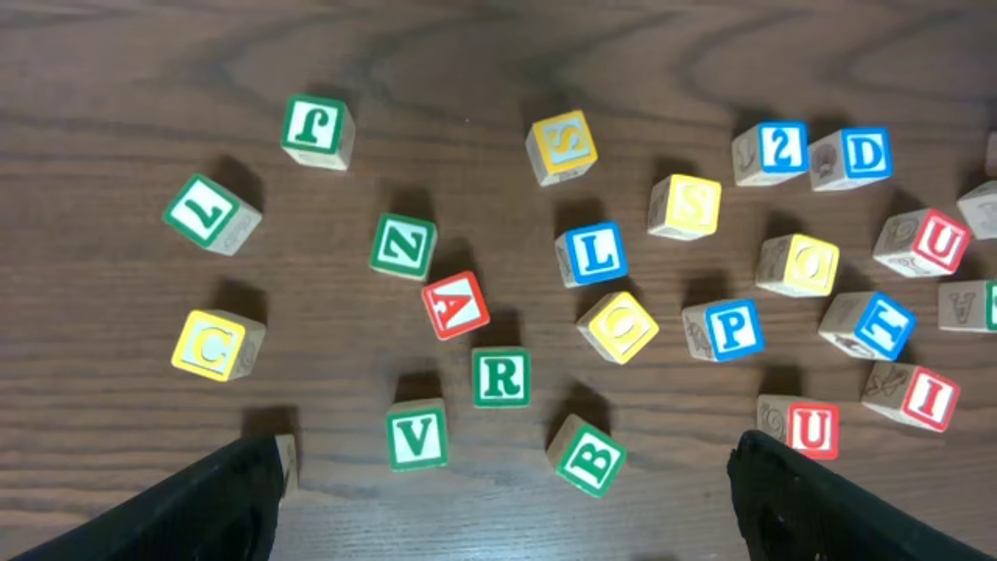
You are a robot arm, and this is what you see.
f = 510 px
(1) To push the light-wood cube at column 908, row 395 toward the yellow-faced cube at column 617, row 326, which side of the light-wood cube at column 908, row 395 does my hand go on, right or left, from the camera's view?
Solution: right
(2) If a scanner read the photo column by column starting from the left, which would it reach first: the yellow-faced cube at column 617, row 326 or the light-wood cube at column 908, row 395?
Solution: the yellow-faced cube
